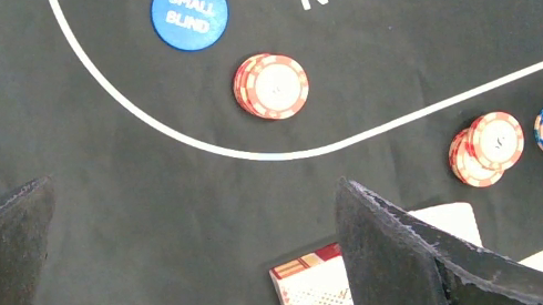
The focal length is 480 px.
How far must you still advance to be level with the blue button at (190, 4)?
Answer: 170 mm
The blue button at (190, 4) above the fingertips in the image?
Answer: yes
